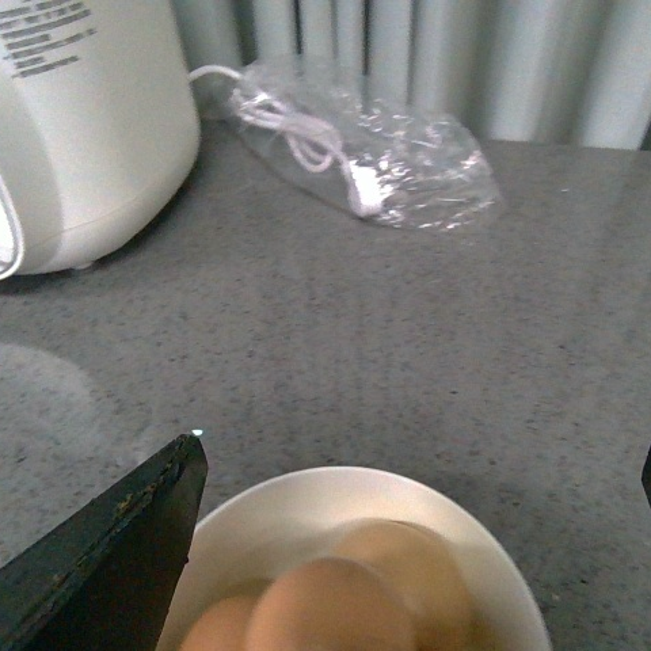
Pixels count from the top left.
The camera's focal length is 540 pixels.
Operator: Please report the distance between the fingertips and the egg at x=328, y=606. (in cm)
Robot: 4.8 centimeters
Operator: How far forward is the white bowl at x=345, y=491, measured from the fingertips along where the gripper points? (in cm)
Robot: 5.6 centimeters
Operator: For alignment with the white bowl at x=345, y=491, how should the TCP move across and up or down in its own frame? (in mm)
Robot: 18 millimeters left, 69 millimeters down
